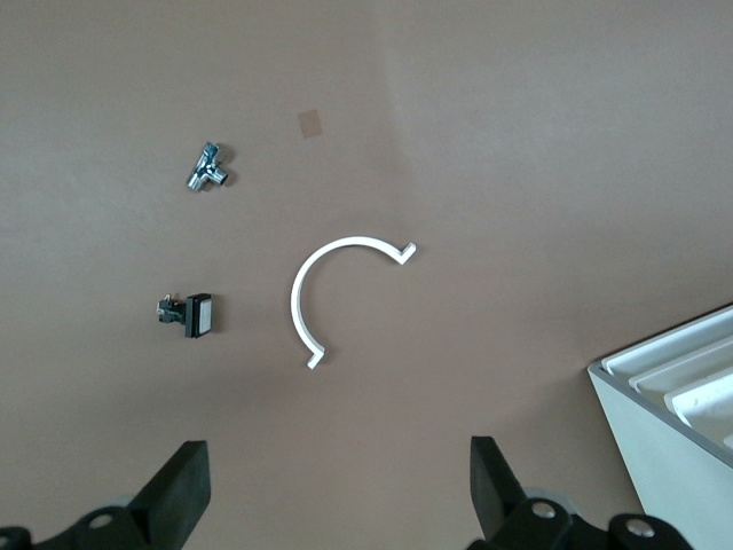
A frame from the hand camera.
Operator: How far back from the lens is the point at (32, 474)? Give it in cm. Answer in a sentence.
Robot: The z-distance from the camera to the point at (32, 474) is 58.8 cm.
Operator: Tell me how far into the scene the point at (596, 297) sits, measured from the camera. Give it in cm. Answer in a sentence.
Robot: Looking through the camera, the point at (596, 297) is about 56.4 cm away.
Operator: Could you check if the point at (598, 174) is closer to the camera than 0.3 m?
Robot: Nope.
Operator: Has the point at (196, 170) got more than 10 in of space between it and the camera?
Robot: Yep.
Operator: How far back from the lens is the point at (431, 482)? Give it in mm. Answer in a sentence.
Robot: Measured from the camera, the point at (431, 482) is 598 mm away.
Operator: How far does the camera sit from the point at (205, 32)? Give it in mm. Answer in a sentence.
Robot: The distance from the camera to the point at (205, 32) is 512 mm.
